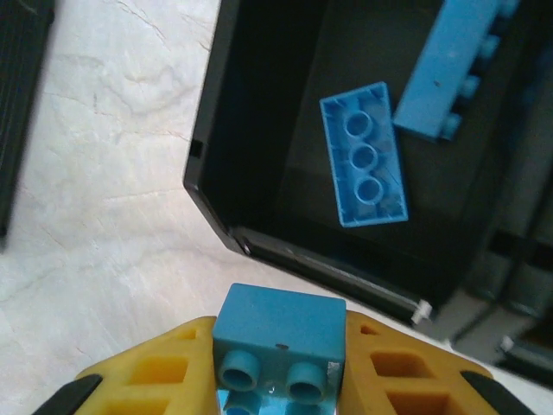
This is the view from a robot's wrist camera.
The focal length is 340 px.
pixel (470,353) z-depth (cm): 13.9
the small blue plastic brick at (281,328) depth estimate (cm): 7.8
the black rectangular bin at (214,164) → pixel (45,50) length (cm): 26.5
